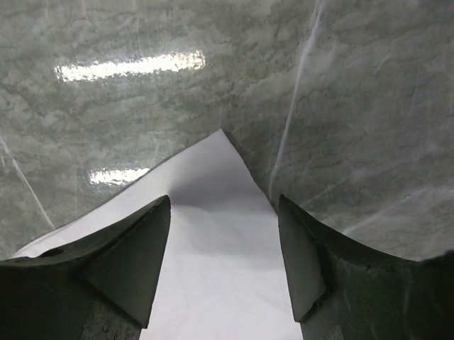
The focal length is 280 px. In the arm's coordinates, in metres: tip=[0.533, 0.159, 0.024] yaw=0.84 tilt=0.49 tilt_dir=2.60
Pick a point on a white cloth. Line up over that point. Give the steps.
White cloth: pixel (223, 290)
Spot straight below the gripper: (224, 197)
Offset right in the picture ≈ -0.002 m
Offset up in the picture ≈ -0.071 m
Picture right, in the arm's axes = (cos(yaw), sin(yaw)) = (cos(0.84), sin(0.84)) = (0.667, 0.745)
Picture up, in the arm's axes = (-sin(yaw), cos(yaw)) = (-0.745, 0.667)
Move = offset right · picture right + offset up · picture up = -0.002 · (0.667, 0.745) + (-0.071) · (-0.745, 0.667) = (0.052, -0.049) m
Goal = tip + move = (0.533, 0.159) + (0.052, -0.049) = (0.585, 0.110) m
Length of the move = √(0.052² + (-0.049)²) = 0.071 m
Lined up to begin with (within 0.02 m)? 0.071 ≥ 0.02, so no
